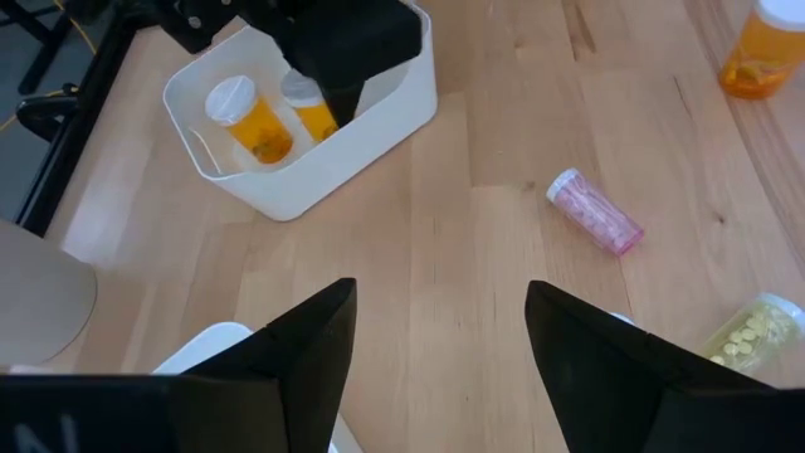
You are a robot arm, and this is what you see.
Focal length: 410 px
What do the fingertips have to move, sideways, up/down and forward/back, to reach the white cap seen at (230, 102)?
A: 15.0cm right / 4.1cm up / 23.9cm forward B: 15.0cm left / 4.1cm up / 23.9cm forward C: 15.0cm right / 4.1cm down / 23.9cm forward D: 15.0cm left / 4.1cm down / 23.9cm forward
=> B: 15.0cm left / 4.1cm up / 23.9cm forward
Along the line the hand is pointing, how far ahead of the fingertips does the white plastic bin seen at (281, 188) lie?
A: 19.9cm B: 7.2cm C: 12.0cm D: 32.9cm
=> A: 19.9cm
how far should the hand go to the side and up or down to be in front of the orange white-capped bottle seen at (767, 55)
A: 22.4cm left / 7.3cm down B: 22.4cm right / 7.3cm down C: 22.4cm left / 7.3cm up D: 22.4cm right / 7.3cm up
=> D: 22.4cm right / 7.3cm up
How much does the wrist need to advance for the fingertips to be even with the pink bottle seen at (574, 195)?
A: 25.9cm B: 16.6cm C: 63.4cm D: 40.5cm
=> B: 16.6cm
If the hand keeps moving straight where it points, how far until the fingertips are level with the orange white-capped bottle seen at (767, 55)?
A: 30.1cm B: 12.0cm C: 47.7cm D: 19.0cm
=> D: 19.0cm
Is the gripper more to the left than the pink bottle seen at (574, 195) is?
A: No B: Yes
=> B: Yes
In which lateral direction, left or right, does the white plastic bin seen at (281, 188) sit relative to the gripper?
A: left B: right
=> A: left
